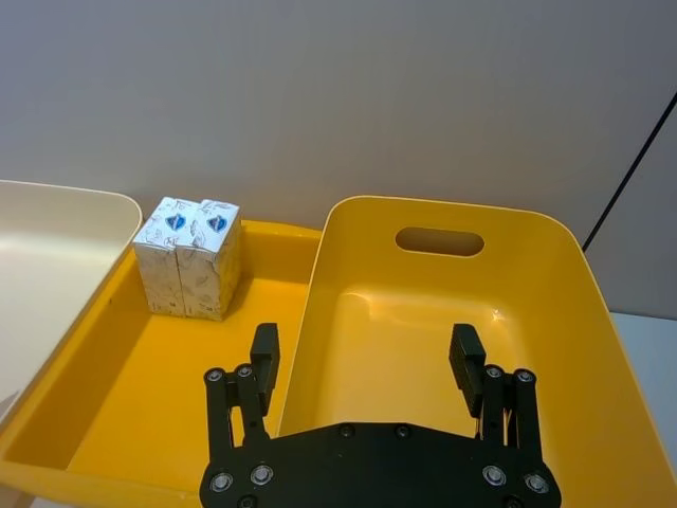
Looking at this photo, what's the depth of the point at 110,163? Depth: 392mm.
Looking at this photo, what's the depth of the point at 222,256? Depth: 349mm.
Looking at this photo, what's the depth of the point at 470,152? Depth: 330mm.
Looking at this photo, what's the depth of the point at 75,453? Depth: 313mm.
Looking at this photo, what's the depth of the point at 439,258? Depth: 397mm.
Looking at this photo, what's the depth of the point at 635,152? Depth: 310mm.
